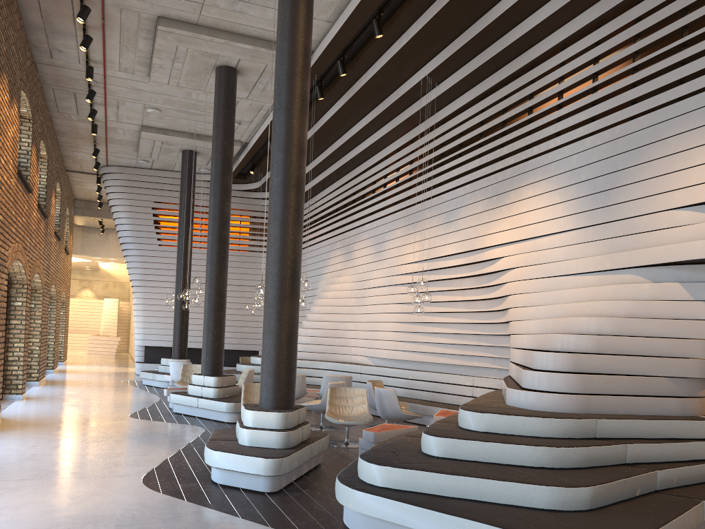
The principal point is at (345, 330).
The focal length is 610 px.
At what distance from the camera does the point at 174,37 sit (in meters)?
9.44

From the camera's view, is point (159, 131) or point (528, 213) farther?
point (159, 131)

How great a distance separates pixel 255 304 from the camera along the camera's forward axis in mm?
16911

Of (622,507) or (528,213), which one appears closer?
(622,507)

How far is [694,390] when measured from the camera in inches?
222

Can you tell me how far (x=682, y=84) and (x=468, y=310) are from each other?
15.5ft

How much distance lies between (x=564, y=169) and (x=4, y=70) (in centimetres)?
747

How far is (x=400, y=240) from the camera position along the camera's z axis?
454 inches

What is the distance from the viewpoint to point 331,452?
7.80 m

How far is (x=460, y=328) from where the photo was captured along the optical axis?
10261mm

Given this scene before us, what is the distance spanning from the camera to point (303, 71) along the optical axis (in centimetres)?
628

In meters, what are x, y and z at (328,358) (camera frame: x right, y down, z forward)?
(-0.37, 0.64, 13.62)

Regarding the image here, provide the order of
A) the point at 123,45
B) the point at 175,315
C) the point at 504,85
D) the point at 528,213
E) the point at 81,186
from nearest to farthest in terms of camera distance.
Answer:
the point at 528,213 < the point at 504,85 < the point at 123,45 < the point at 175,315 < the point at 81,186

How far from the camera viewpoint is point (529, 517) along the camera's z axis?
396 cm

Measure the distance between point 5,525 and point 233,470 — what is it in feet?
6.27

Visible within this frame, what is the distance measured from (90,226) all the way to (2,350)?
2181cm

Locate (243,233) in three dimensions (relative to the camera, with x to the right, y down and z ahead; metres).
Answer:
(-3.38, -3.19, 20.13)

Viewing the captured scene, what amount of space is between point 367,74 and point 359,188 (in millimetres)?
3945

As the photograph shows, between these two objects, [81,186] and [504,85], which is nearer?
[504,85]

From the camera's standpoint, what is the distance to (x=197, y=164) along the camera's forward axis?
16670mm

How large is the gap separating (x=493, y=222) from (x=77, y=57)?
7.78m

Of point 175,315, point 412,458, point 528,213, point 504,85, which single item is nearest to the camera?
point 412,458

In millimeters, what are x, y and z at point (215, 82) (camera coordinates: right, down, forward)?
(-2246, -4271, 10464)
